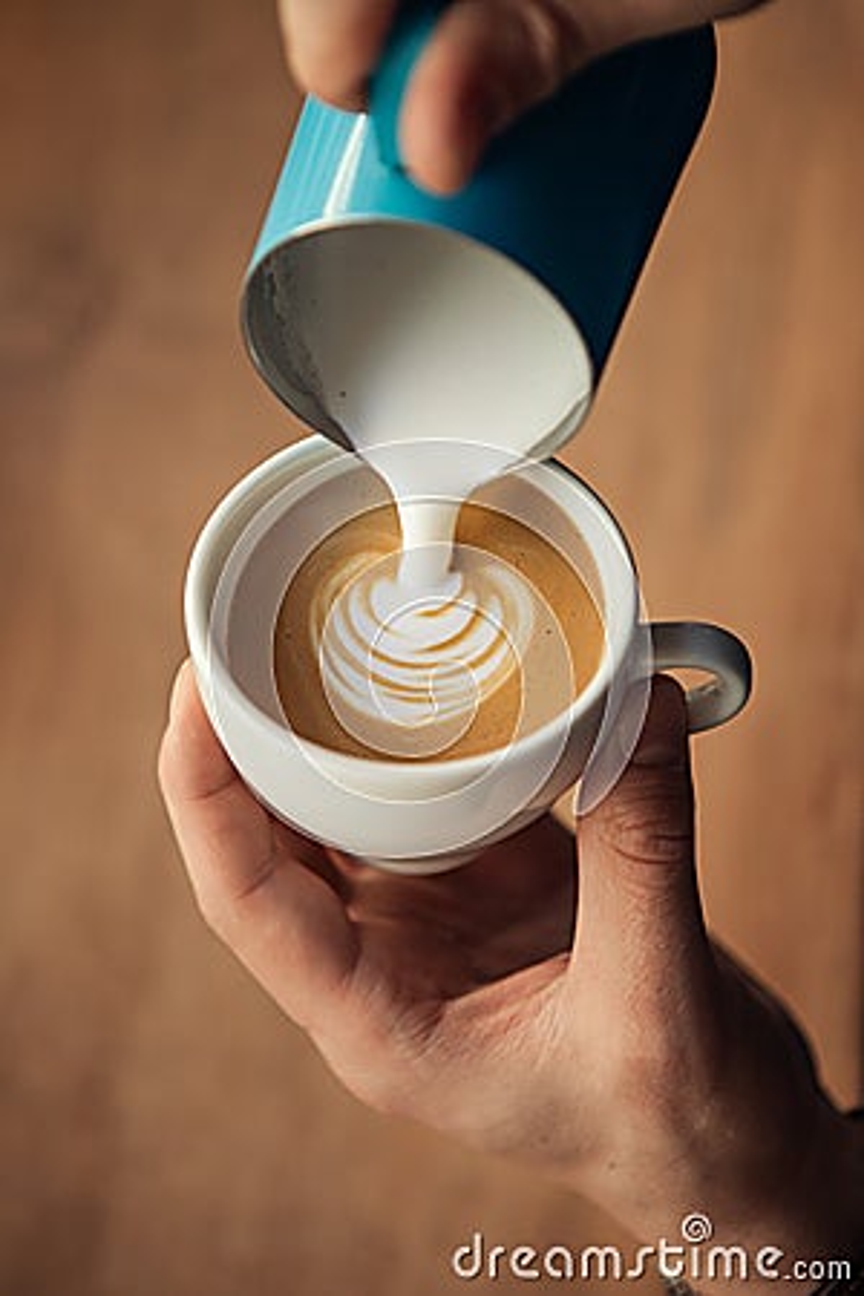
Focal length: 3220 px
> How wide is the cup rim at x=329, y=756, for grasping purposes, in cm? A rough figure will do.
approximately 9 cm
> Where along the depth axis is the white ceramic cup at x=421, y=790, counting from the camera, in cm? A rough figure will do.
approximately 65 cm
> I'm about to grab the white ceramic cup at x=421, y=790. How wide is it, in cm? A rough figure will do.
approximately 8 cm
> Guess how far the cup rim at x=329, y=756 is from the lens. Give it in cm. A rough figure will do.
approximately 65 cm
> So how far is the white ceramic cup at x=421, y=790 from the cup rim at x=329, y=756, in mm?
approximately 20 mm
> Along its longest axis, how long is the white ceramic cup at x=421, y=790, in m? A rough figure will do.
approximately 0.11 m
